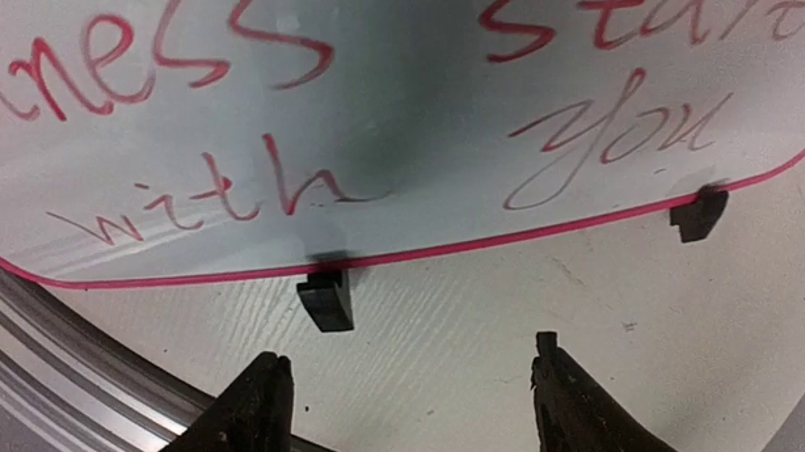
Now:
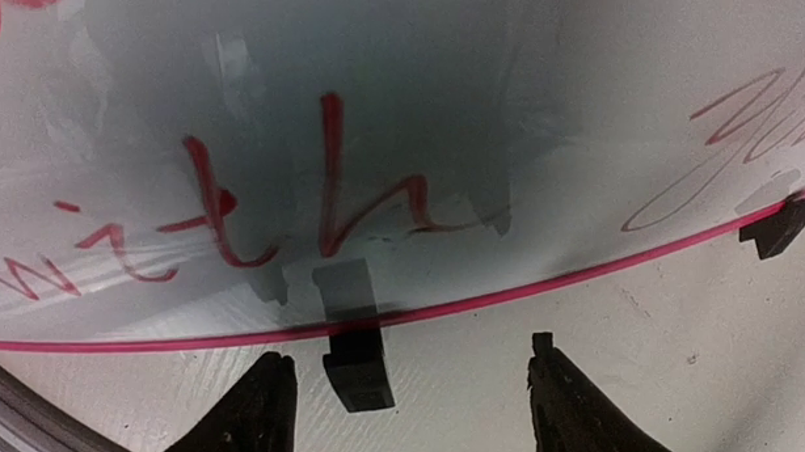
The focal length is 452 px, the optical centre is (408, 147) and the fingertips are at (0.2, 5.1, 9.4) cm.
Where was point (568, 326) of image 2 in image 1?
[506, 285]
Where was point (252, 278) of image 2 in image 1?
[249, 228]
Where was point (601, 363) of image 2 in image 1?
[539, 320]
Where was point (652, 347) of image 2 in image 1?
[587, 311]
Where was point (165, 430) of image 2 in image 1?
[195, 353]
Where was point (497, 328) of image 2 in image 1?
[444, 278]
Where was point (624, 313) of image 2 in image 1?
[557, 279]
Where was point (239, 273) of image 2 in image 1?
[240, 224]
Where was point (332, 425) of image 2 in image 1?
[310, 342]
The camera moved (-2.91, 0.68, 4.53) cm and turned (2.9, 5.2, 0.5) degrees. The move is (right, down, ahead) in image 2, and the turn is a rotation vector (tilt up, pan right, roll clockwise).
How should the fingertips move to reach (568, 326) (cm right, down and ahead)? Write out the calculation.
In image 1: (506, 285)
Lens distortion: too large to triangulate
Depth by eye ≈ 14.1 cm
Right of the camera ≈ 5.5 cm
Down from the camera ≈ 6.2 cm
Offset = (right, down, depth) - fingertips = (5.5, 6.2, 14.1) - (0.2, 5.1, 9.4) = (5.3, 1.1, 4.7) cm
Between the fingers? no
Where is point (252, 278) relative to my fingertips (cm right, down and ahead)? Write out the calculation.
In image 1: (249, 228)
Lens distortion: small
Corrected for the turn = (249, 228) rotated by (-2.9, -5.2, -0.5) degrees = (200, 257)
Disparity in x = 200 - 252 = -52 px
Pixels from centre = 200 - 408 = -208 px
Depth = (focal length * move right - pixels from centre * move ahead) / disparity = (452 * (-2.91) - (-208) * 4.53) / (-52) = (-1315.32 - (-942.24)) / (-52) = -373.08 / (-52) = 7.2 cm
Right of the camera ≈ -2.7 cm
Down from the camera ≈ 2.3 cm
Offset = (right, down, depth) - fingertips = (-2.7, 2.3, 7.2) - (0.2, 5.1, 9.4) = (-2.9, -2.8, -2.2) cm
Between the fingers? no
